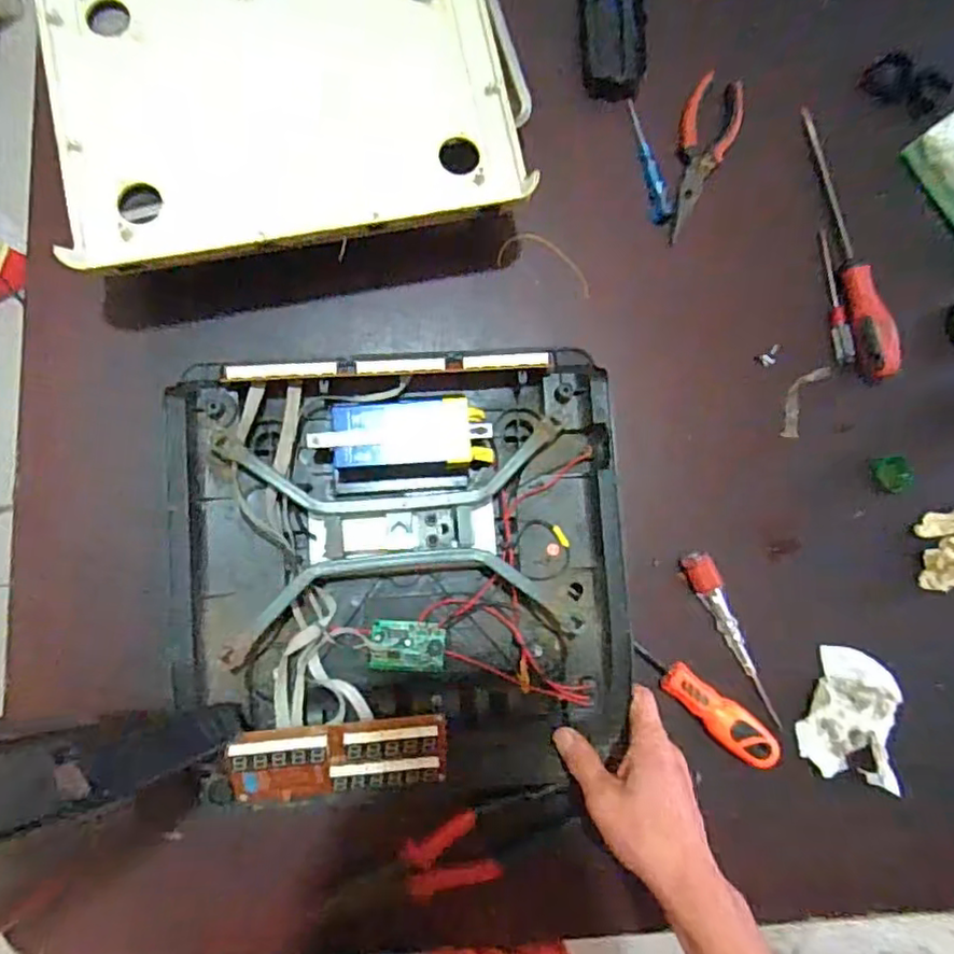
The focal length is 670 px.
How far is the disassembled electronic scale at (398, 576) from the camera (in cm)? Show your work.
Opposite edges: (168, 582), (627, 582)
Actual span parallel to the image plane ≈ 34.5 cm
Span in the image = 627 − 168 = 459 px
Depth = focal length × actual span / span in the image = 670 × 34.5 / 459 = 50.4 cm
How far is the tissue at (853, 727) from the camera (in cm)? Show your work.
Opposite edges: (832, 645), (832, 778)
Actual span parallel to the image plane ≈ 10.9 cm
Span in the image = 778 − 645 = 133 px
Depth = focal length × actual span / span in the image = 670 × 10.9 / 133 = 54.9 cm
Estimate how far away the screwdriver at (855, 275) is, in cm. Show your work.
Opposite edges: (810, 111), (870, 381)
Actual span parallel to the image plane ≈ 24.3 cm
Span in the image = √((870 − 810)² + (381 − 111)²) = 277 px
Depth = focal length × actual span / span in the image = 670 × 24.3 / 277 = 58.8 cm
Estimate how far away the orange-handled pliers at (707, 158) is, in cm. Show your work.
Opposite edges: (729, 83), (672, 245)
Actual span parallel to the image plane ≈ 15.1 cm
Span in the image = √((729 − 672)² + (245 − 83)²) = 172 px
Depth = focal length × actual span / span in the image = 670 × 15.1 / 172 = 58.8 cm
